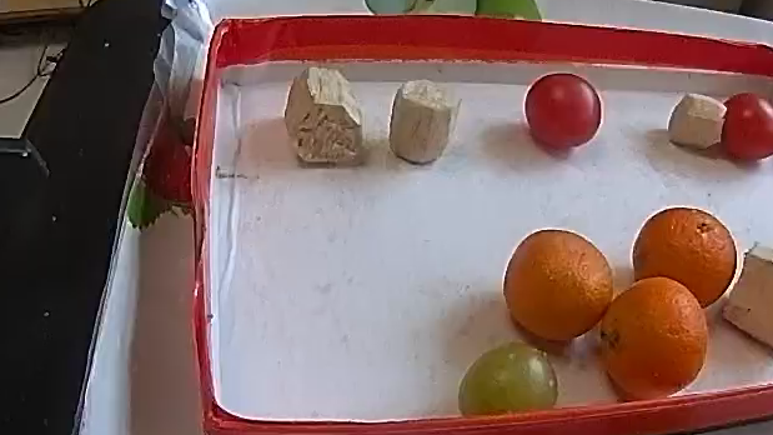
- Seen from behind a backlit sign showing this photo, does the orange at [653, 326] appear to the left or right of the small beige cube at [321, 118]?
- left
- Is it wrong to say that the small beige cube at [321, 118] sits left of the orange at [653, 326] from the camera's point of view?
- no
